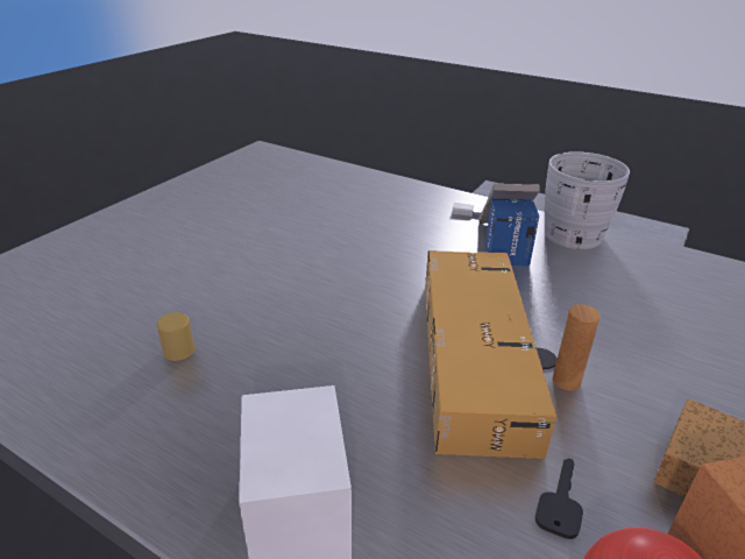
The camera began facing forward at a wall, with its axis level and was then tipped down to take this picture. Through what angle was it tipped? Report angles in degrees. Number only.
33

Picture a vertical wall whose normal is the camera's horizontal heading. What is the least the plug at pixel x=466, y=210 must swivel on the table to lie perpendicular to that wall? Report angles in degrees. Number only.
77

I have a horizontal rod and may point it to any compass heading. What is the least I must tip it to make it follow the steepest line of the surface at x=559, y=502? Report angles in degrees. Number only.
1

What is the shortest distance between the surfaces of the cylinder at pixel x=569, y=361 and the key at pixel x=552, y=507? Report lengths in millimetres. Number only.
69

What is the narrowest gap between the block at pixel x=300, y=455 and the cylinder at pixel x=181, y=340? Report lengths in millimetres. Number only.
127

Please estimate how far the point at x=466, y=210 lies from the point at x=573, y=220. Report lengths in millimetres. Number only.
128

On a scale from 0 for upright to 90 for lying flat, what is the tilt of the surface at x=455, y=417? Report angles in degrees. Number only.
2

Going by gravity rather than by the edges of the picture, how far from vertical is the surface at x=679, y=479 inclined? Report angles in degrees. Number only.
0

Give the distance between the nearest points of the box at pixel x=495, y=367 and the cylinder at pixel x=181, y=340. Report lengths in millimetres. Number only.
193

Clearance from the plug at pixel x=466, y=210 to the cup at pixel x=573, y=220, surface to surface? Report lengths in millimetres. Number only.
71

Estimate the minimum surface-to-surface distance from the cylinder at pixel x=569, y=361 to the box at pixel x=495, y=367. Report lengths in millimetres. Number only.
22

